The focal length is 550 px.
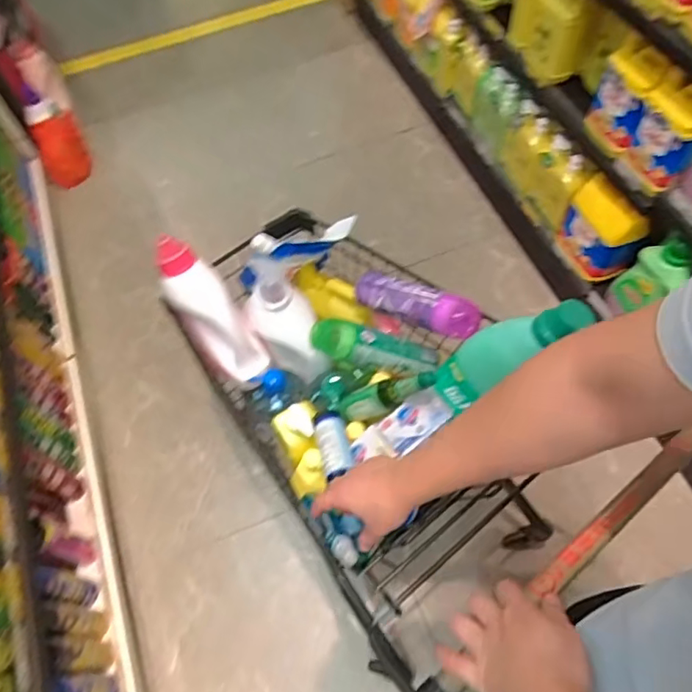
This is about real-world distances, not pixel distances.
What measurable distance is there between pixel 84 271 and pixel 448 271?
1.237m

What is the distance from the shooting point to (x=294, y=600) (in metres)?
1.408

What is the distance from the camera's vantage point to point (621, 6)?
109.6 cm

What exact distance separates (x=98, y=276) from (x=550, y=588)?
5.924 ft

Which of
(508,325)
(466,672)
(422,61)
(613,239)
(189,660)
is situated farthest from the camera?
(422,61)

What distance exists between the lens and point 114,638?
1.263 m

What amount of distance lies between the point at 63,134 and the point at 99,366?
2.816 ft

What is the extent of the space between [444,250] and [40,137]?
4.939ft

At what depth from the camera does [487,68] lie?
1.730 meters

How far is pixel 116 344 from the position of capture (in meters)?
2.018

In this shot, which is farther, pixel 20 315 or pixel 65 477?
pixel 20 315

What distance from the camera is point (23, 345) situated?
1394mm

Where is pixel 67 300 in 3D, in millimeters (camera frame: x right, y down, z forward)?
(-936, -152, 1844)

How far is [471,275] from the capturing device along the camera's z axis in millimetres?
1818

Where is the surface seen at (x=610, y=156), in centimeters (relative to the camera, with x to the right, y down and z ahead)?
(67.0, -48.0, 139.4)

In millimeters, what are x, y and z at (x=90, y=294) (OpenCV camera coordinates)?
(-894, -179, 1924)

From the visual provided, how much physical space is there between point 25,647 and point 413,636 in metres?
0.834

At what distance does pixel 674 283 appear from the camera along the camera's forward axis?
1338 millimetres

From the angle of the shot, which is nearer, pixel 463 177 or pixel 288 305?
pixel 288 305

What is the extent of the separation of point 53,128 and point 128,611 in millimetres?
1641

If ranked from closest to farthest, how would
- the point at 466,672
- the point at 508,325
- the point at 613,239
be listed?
the point at 466,672
the point at 508,325
the point at 613,239

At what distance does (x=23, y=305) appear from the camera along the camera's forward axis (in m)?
1.504

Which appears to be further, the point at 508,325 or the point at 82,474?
the point at 82,474
